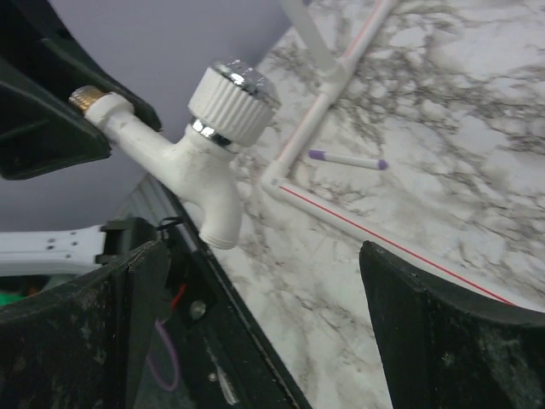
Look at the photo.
Along the viewing direction, how far away is the spot at pixel column 479, row 201?
360 mm.
Given the spot at pixel column 25, row 370 and the spot at pixel column 196, row 148, return the one closer to the camera.
The spot at pixel column 25, row 370.
Where along the depth axis is the spot at pixel column 381, row 122, counting from the camera?
468 mm.
Camera-to-spot at pixel column 437, row 279 range?
99 mm.
Order the spot at pixel column 169, row 389 and the spot at pixel column 232, row 89 by distance to the camera: which is closest?
The spot at pixel column 232, row 89.
